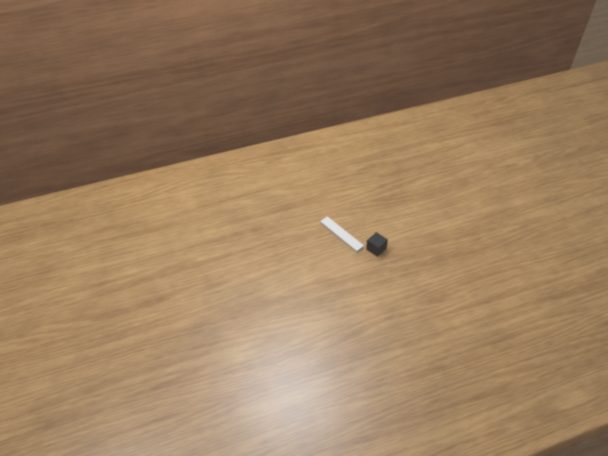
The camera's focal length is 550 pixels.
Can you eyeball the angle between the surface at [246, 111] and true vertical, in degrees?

0 degrees

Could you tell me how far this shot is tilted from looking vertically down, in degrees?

42 degrees

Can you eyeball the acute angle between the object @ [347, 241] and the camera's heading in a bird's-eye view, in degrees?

40 degrees

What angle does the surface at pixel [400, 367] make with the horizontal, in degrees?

0 degrees

